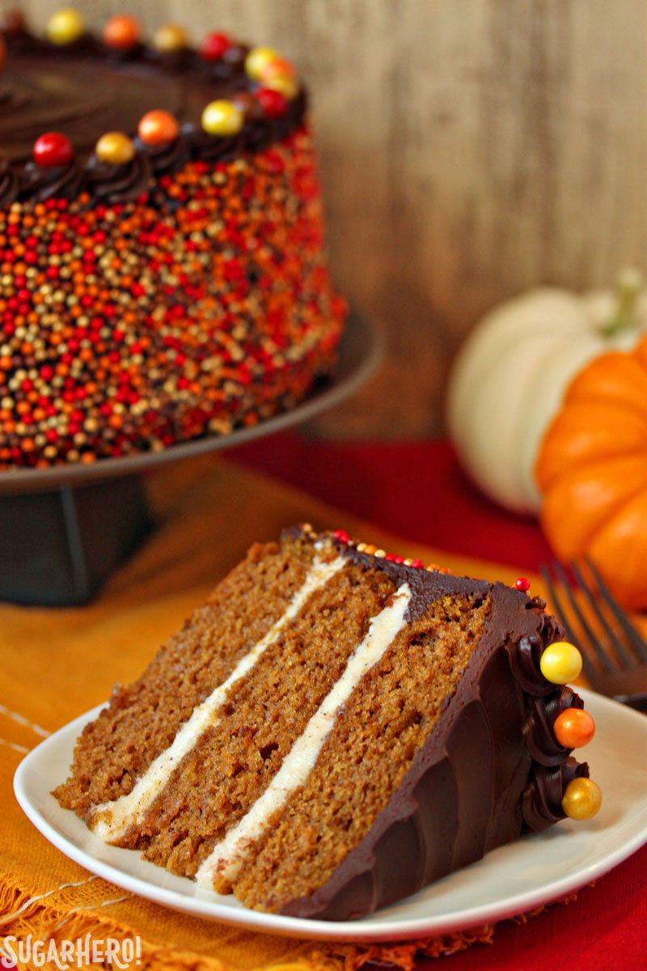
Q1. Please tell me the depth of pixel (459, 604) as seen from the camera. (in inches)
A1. That's 14.3 inches.

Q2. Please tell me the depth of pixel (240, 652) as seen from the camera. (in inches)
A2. That's 15.4 inches.

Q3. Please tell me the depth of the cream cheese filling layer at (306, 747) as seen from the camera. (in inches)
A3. That's 14.3 inches.

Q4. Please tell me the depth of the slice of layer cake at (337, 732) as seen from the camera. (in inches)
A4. That's 14.3 inches.

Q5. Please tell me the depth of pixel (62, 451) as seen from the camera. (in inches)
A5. That's 17.5 inches.

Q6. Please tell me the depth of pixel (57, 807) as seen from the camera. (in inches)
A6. That's 14.3 inches.

